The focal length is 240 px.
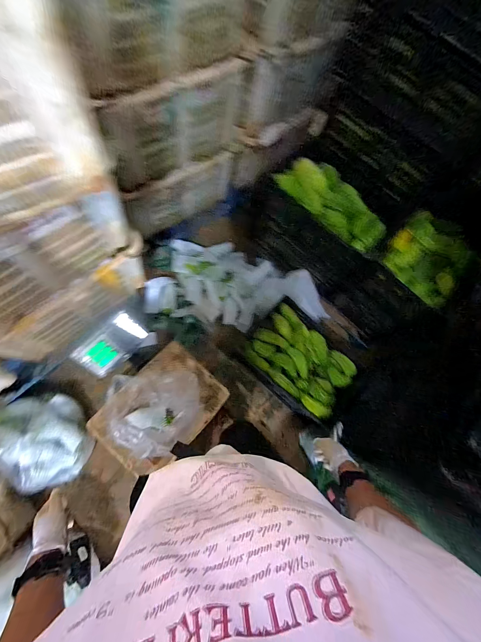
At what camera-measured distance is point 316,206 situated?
3.820ft

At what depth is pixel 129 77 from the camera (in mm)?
728

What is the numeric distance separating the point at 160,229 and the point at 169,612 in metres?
1.34

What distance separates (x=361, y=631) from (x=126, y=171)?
1.23 m

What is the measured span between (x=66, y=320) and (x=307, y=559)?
1099 mm

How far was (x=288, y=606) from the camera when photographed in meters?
0.18

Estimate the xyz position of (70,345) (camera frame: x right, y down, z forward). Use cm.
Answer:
(-78.0, 11.1, 111.8)

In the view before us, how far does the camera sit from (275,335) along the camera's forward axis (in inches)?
51.65

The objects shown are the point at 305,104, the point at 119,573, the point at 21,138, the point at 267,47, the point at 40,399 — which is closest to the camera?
the point at 119,573

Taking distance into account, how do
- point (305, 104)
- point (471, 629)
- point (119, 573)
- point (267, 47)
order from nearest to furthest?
1. point (471, 629)
2. point (119, 573)
3. point (267, 47)
4. point (305, 104)

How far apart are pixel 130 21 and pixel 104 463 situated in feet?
5.19

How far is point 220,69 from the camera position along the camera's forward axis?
88.4 cm

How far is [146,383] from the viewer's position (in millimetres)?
1098

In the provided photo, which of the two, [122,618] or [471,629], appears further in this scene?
[122,618]

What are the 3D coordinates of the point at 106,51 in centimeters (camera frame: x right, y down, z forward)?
(-35.6, -71.5, 64.9)

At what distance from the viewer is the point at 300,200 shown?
3.879 ft

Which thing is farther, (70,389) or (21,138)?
(70,389)

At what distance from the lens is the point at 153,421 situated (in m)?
1.09

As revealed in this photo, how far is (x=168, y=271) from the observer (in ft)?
4.56

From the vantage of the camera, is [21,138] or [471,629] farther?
[21,138]

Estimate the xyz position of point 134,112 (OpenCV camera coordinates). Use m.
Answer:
(-0.352, -0.694, 0.812)

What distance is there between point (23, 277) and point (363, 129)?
4.751 ft

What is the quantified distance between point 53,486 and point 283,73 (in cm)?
193.8
